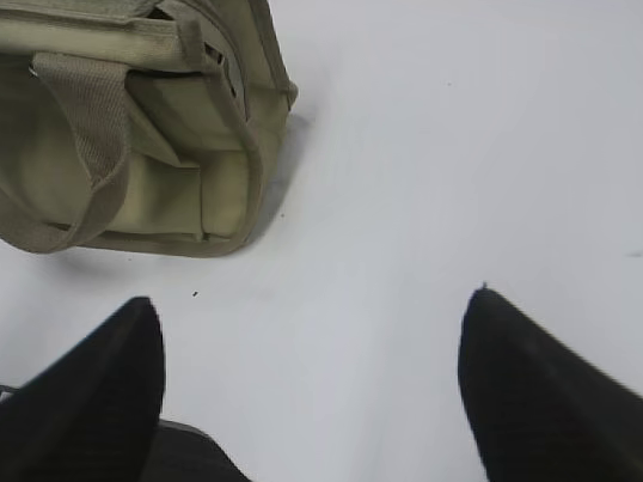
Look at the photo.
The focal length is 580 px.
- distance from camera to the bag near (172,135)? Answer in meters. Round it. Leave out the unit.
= 0.35
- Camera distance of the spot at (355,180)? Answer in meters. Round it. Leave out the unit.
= 0.42
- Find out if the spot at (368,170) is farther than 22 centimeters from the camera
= yes
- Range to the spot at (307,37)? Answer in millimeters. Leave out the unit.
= 496
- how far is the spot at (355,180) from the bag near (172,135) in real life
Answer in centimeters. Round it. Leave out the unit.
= 13
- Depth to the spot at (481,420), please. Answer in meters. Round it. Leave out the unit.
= 0.11
